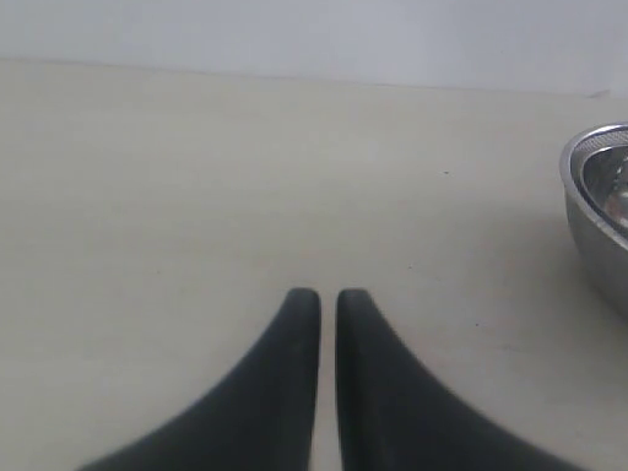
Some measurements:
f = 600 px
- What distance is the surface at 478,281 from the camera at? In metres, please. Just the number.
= 0.406
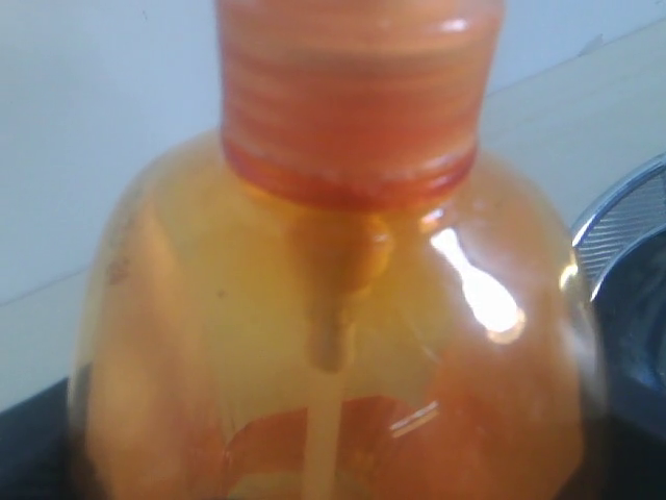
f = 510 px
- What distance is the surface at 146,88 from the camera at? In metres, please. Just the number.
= 0.268
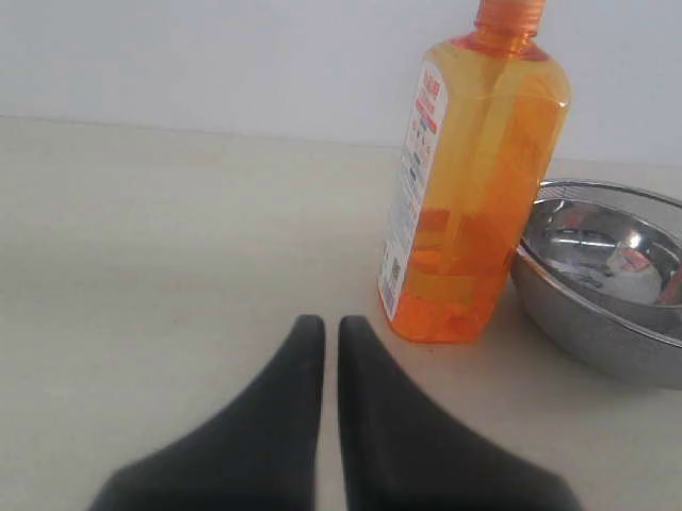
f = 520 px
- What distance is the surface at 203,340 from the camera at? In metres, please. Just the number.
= 0.361
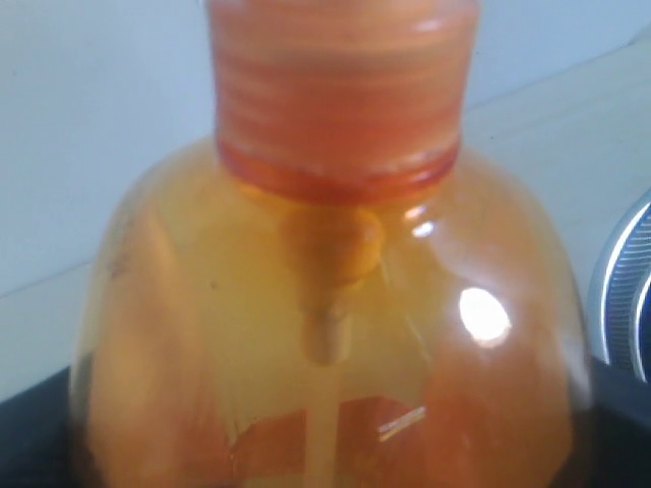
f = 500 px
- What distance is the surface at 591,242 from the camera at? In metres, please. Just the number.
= 0.289
